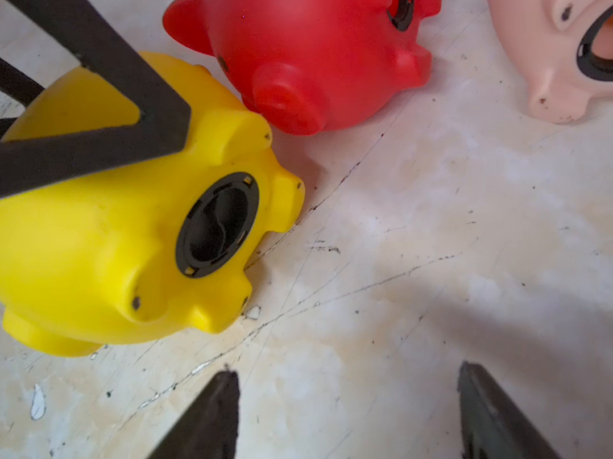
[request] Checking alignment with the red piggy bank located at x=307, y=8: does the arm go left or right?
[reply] The red piggy bank located at x=307, y=8? left.
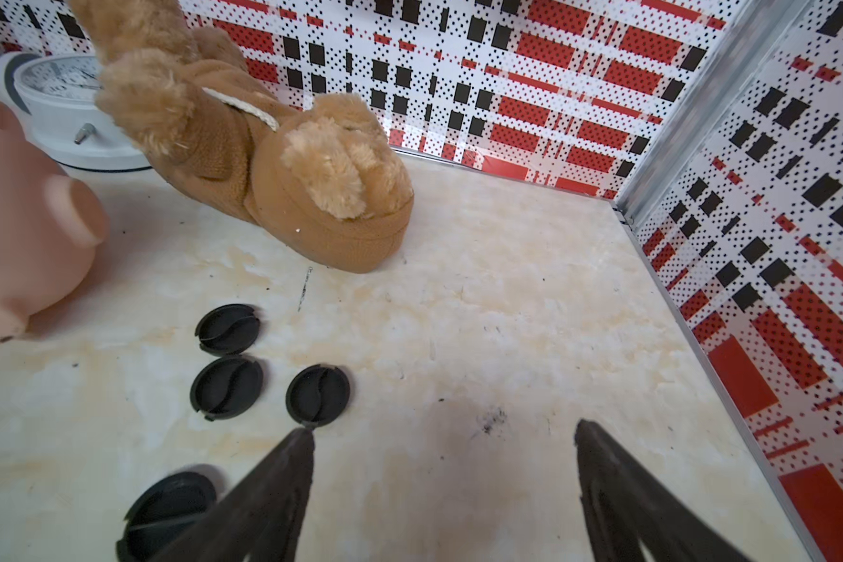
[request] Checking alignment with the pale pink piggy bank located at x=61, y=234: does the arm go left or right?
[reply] The pale pink piggy bank located at x=61, y=234? left.
